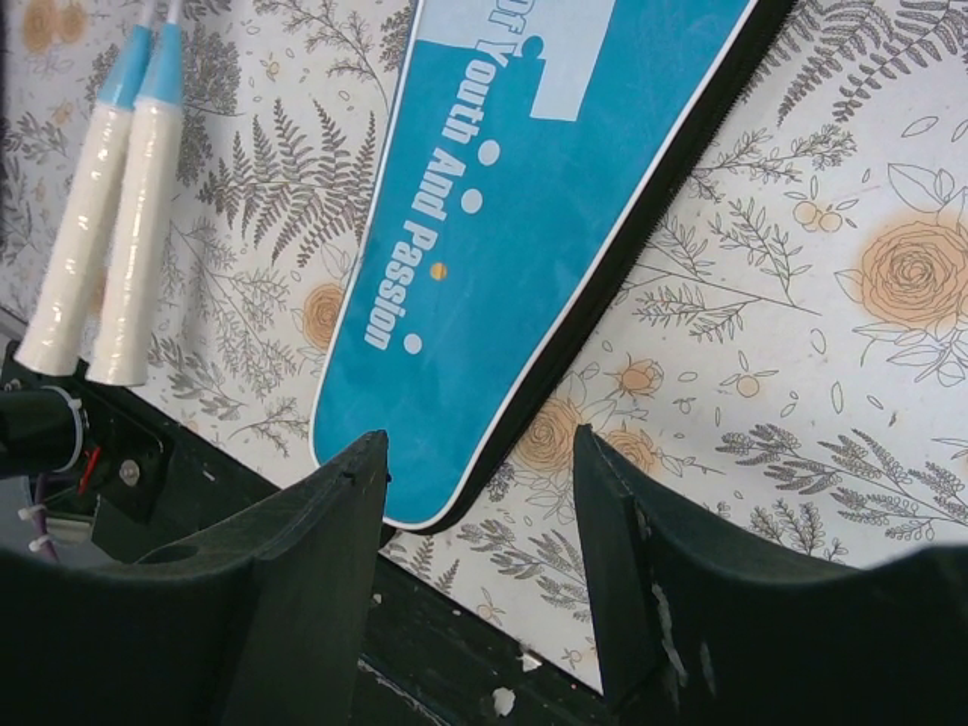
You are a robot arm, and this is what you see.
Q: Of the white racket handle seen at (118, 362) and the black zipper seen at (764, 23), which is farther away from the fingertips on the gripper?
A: the white racket handle
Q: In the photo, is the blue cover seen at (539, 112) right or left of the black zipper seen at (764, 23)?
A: left
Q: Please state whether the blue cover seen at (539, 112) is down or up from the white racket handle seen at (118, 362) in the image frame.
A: up
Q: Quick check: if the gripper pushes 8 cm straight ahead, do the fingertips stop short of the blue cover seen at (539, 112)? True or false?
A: true
